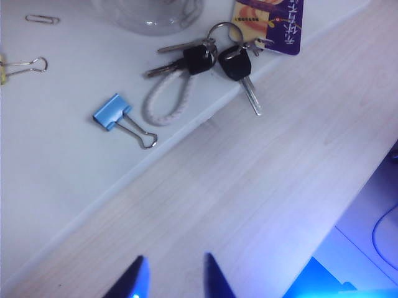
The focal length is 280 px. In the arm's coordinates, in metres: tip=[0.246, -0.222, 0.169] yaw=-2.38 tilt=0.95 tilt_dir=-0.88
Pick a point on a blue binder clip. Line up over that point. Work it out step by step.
Blue binder clip: pixel (112, 112)
Going straight down, the gripper lands at: (171, 273)
Offset right in the image ≈ -0.052 m
Offset up in the image ≈ 0.108 m
Image right, in the arm's axes = (cos(yaw), sin(yaw)) = (cos(-2.38), sin(-2.38)) = (-0.724, -0.690)
Image up, in the arm's axes = (-sin(yaw), cos(yaw)) = (0.690, -0.724)
Move = offset right × image right + offset up × image up = -0.052 × (-0.724, -0.690) + 0.108 × (0.690, -0.724) = (0.112, -0.042) m
Target = tip + move = (0.246, -0.222) + (0.112, -0.042) = (0.358, -0.264) m
Length of the move = √(0.112² + (-0.042)²) = 0.120 m
Lined up before the move (within 0.02 m)? 0.120 ≥ 0.02, so no
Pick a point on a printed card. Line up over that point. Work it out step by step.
Printed card: pixel (268, 18)
Going straight down, the gripper lands at: (171, 273)
Offset right in the image ≈ 0.076 m
Offset up in the image ≈ 0.223 m
Image right, in the arm's axes = (cos(yaw), sin(yaw)) = (cos(-2.38), sin(-2.38)) = (-0.724, -0.690)
Image up, in the arm's axes = (-sin(yaw), cos(yaw)) = (0.690, -0.724)
Move = offset right × image right + offset up × image up = 0.076 × (-0.724, -0.690) + 0.223 × (0.690, -0.724) = (0.099, -0.214) m
Target = tip + move = (0.246, -0.222) + (0.099, -0.214) = (0.345, -0.436) m
Length of the move = √(0.099² + (-0.214)²) = 0.236 m
Lined up before the move (within 0.02 m)? 0.236 ≥ 0.02, so no
